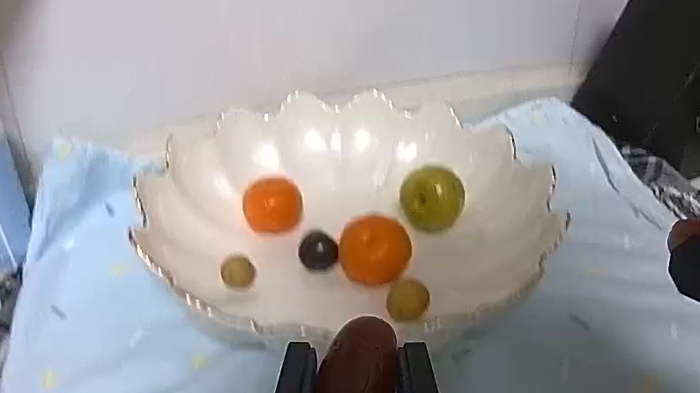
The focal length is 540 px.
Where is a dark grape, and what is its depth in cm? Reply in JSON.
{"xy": [318, 249], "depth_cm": 35.8}
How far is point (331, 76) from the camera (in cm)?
48.0
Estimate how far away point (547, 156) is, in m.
0.506
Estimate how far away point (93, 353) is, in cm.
30.4
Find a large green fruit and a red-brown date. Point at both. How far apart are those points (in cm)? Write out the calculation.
Large green fruit: at (433, 196), depth ≈ 38.3 cm
Red-brown date: at (355, 384), depth ≈ 11.4 cm
Gap across the image ≈ 7.6 cm
Depth gap = 38.3 - 11.4 = 26.9 cm
Total distance = sqrt(gap across the image^2 + depth gap^2) = sqrt(7.6^2 + 26.9^2) = 28.0 cm
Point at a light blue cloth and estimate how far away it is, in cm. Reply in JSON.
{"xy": [98, 380], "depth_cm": 28.6}
